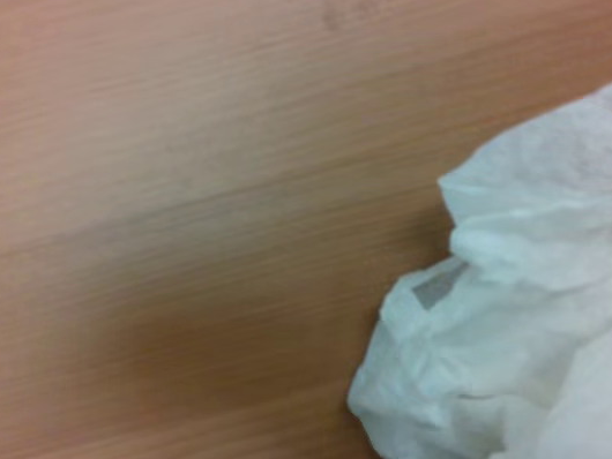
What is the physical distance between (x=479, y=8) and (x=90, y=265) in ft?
0.31

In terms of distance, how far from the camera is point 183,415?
0.14 m

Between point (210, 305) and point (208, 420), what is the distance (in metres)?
0.02

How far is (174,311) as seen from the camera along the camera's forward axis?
0.14 meters

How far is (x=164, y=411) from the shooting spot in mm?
139

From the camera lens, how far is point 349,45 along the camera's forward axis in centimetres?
14.0

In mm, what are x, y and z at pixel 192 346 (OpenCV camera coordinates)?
(-23, 24, 139)

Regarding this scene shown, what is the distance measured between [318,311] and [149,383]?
0.04 meters

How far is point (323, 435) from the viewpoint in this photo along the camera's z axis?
140 millimetres

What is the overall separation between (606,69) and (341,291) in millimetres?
70

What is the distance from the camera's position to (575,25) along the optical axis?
0.465ft

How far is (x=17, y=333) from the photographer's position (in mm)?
137

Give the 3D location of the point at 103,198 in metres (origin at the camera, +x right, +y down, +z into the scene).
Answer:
(-0.041, -0.006, 0.139)

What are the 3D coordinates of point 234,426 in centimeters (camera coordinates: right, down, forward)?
(-1.4, 4.0, 13.9)

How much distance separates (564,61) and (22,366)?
124 mm

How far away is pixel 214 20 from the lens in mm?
139

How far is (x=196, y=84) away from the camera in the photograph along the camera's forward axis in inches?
5.47
